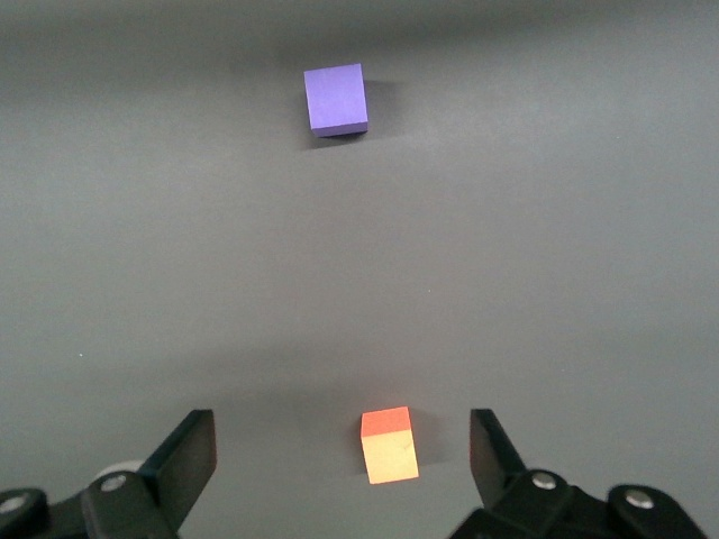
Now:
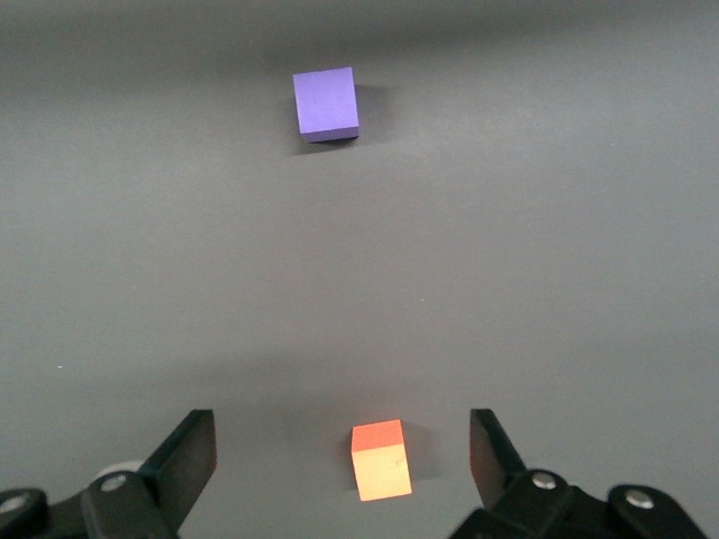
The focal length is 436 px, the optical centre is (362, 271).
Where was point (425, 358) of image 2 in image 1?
[432, 347]
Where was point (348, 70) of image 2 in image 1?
[358, 66]
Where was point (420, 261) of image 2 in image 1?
[428, 252]
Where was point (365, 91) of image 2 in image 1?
[374, 86]
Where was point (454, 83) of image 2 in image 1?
[461, 78]
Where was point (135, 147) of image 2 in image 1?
[150, 143]
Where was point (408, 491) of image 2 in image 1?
[415, 474]
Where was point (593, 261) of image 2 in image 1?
[597, 252]
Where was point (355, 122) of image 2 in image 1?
[364, 118]
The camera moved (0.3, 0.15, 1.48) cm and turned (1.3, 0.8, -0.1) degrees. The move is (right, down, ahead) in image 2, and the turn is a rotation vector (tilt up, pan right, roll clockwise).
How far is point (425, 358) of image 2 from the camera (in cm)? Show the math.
In image 1: (432, 347)
Lens distortion: small
Corrected for the turn = (432, 347) rotated by (-1.3, -0.8, 0.1) degrees = (426, 357)
Parallax in x = 426 - 425 = 1 px, too small to triangulate
Estimated depth ≈ 54.4 cm
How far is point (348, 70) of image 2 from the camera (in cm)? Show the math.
In image 1: (358, 66)
Lens distortion: small
Corrected for the turn = (358, 66) rotated by (-1.3, -0.8, 0.1) degrees = (352, 78)
Parallax in y = 78 - 70 = 8 px, too small to triangulate
Estimated depth ≈ 44.4 cm
